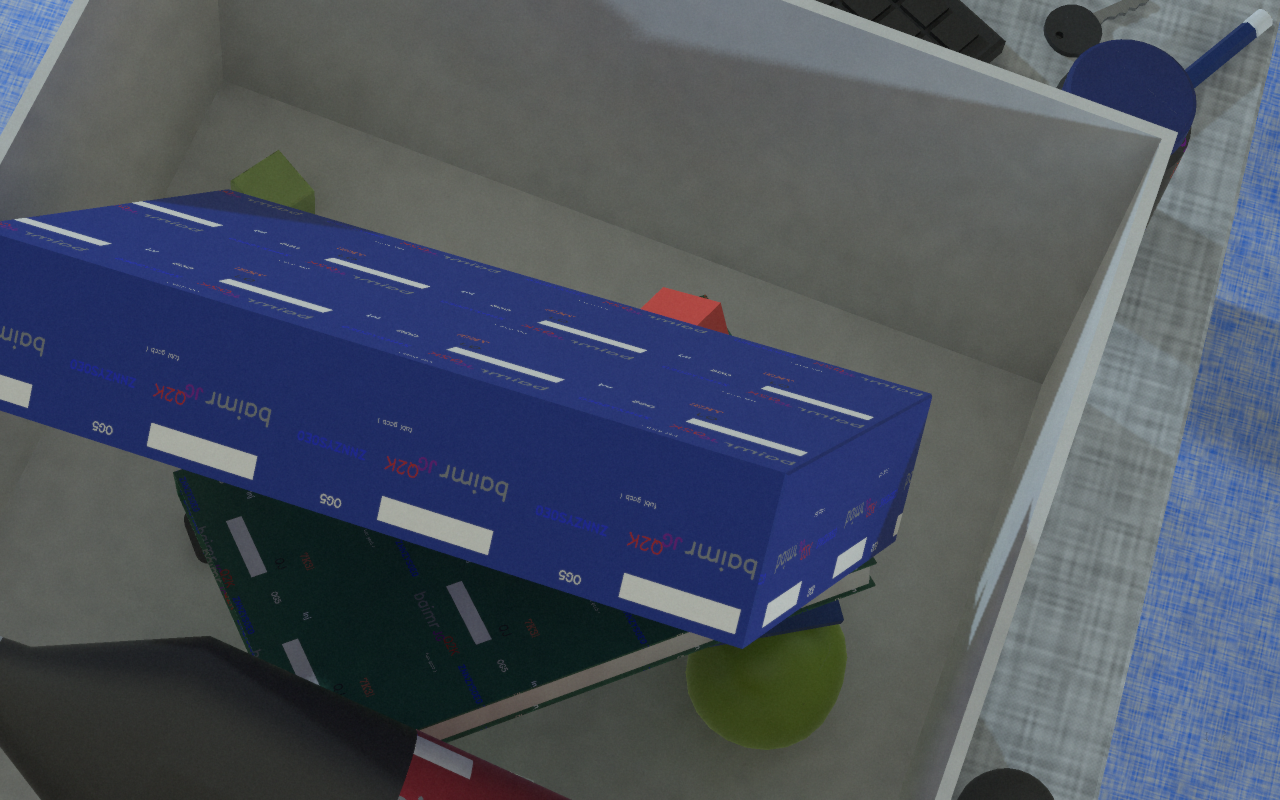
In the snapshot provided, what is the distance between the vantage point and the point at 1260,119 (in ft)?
7.360

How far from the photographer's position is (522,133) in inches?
51.80

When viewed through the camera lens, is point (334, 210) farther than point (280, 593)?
Yes

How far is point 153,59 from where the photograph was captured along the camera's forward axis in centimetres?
124.6

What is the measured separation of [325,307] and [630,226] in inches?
14.25

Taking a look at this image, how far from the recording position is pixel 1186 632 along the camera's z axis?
2066mm

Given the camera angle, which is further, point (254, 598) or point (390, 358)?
point (254, 598)

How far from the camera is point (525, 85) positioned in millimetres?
1280

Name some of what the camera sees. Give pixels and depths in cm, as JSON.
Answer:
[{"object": "box", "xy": [458, 405], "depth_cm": 95.7}]

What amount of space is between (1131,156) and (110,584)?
0.452m

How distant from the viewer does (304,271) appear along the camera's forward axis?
41.71 inches

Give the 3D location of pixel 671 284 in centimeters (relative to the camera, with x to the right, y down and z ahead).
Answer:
(1.4, -5.1, 134.7)

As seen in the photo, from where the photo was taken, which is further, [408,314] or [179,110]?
[179,110]

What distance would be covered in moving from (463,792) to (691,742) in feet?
0.825

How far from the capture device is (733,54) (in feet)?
3.944

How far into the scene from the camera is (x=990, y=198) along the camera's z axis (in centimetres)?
122.6

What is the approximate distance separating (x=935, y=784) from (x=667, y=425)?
0.613 ft

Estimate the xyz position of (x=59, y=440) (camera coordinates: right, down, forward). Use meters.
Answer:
(-0.245, 0.017, 1.290)
